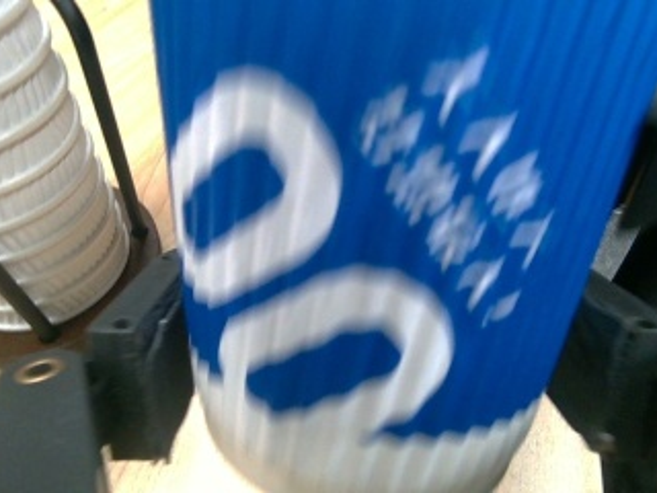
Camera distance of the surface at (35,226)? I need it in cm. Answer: The depth is 15.1 cm.
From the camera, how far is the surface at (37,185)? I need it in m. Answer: 0.144 m or so.
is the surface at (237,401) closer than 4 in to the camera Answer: Yes
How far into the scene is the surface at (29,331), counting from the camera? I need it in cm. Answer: 18.3 cm.
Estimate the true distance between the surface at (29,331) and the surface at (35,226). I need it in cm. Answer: roughly 5.9 cm
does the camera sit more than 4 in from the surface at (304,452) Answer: No
